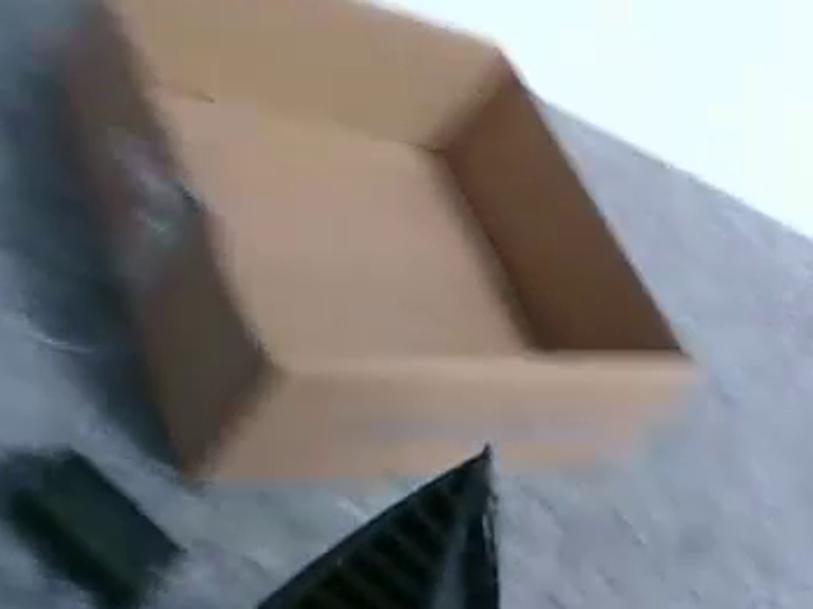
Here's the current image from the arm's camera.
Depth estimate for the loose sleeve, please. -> Roughly 215 mm from the viewpoint.
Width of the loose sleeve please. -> Around 19 mm, I'd say.
